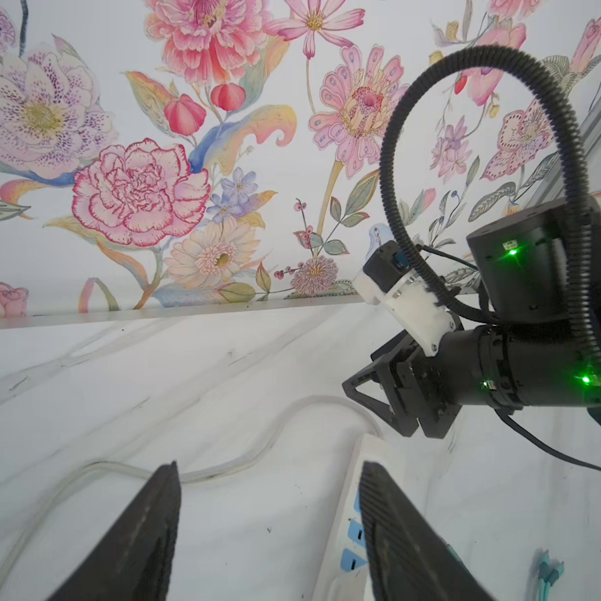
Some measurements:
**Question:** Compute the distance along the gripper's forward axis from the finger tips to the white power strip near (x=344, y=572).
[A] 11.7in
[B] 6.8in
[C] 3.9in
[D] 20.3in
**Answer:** C

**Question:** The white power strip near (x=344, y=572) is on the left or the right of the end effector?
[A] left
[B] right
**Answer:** B

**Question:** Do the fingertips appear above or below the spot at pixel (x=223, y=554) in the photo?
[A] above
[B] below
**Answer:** A

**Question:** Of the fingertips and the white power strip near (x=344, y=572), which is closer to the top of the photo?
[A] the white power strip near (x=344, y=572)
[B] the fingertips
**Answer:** B

